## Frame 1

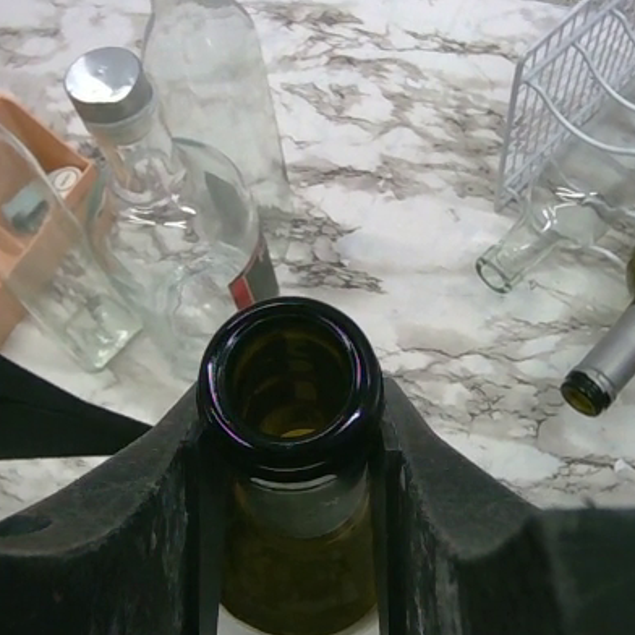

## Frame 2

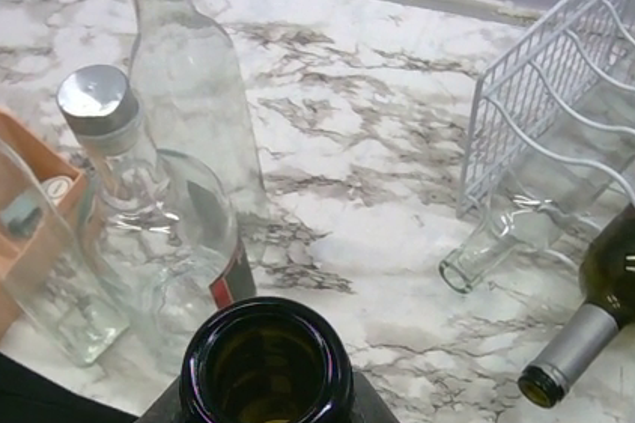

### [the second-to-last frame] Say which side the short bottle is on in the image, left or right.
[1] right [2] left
[2]

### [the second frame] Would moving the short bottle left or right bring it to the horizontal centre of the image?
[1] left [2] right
[2]

